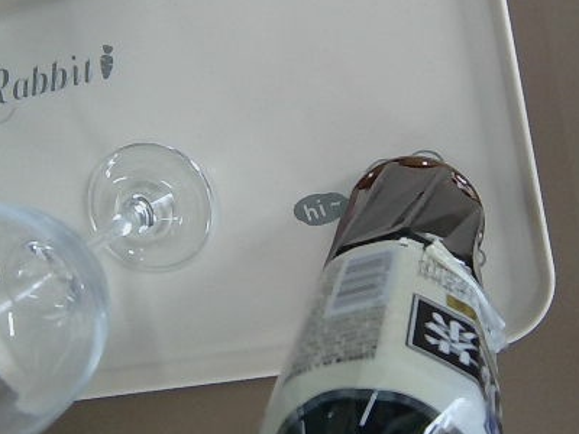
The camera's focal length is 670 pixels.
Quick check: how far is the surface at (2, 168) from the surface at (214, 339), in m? The distance is about 0.149m.
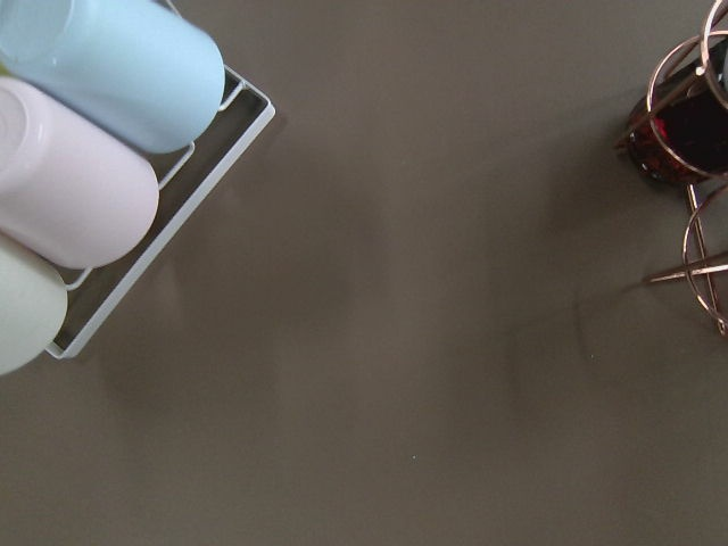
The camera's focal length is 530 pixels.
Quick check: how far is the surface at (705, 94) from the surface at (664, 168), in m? The distance is about 0.072m.
